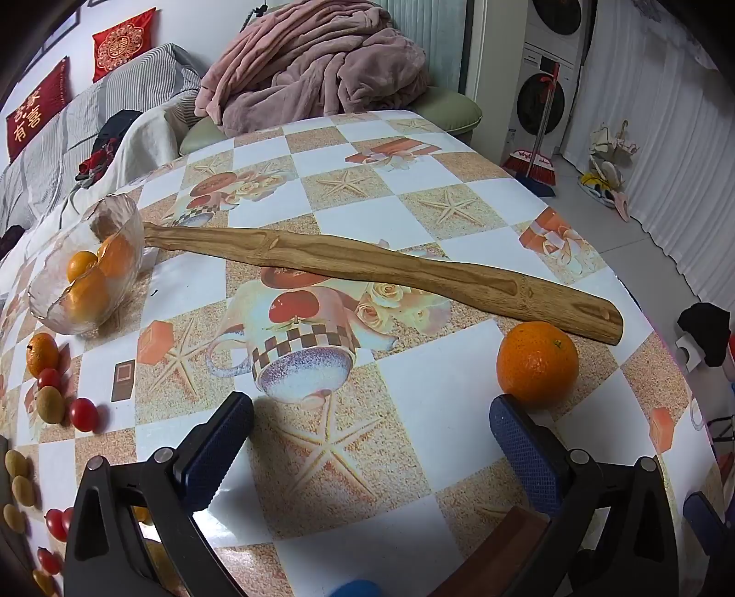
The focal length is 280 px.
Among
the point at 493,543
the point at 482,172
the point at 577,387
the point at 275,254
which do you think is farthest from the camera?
the point at 482,172

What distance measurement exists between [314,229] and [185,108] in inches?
39.38

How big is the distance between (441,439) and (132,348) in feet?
0.581

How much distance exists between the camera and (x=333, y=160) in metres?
0.246

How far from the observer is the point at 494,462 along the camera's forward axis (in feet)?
0.317

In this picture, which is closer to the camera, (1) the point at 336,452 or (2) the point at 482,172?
(1) the point at 336,452

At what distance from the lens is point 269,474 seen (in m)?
0.095

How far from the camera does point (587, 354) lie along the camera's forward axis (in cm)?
12.3

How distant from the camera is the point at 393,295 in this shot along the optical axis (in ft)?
0.484

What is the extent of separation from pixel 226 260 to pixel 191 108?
0.989 metres

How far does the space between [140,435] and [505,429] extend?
0.546 feet

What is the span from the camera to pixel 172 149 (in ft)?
1.933

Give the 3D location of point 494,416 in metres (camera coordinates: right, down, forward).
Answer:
(0.050, 0.042, 0.101)

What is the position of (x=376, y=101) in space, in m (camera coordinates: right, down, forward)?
(0.018, -0.562, 0.595)

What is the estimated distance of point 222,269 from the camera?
161 mm

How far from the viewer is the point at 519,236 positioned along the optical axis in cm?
17.8

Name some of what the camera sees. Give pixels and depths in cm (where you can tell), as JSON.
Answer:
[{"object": "pink blanket", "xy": [317, 64]}, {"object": "long wooden stick", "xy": [368, 267], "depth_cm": 14.7}, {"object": "glass bowl", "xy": [121, 219]}, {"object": "loose orange", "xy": [536, 364], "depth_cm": 9.4}, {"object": "checkered tablecloth", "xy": [432, 381], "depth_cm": 11.9}]

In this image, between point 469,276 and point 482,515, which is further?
point 469,276
